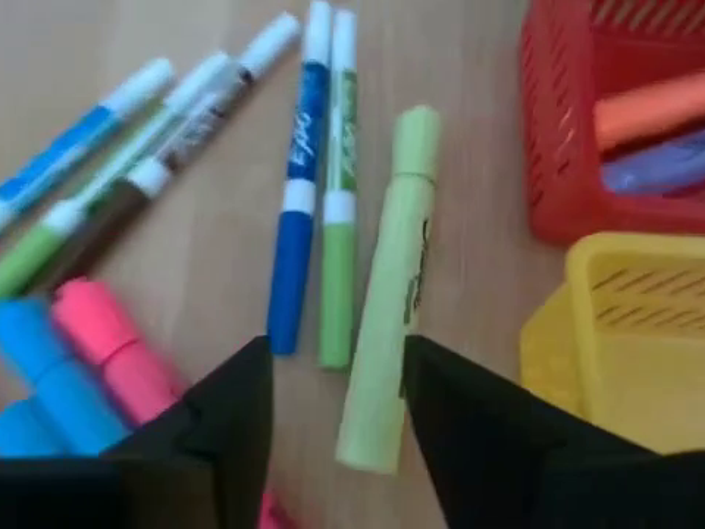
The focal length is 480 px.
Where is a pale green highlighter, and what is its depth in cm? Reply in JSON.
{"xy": [388, 307], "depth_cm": 14.9}
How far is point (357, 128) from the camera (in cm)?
18.0
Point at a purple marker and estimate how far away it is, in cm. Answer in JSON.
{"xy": [683, 155], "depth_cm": 16.0}
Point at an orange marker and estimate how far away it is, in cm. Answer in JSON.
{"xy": [677, 100], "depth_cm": 16.2}
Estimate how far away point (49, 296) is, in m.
0.157
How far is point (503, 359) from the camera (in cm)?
15.8
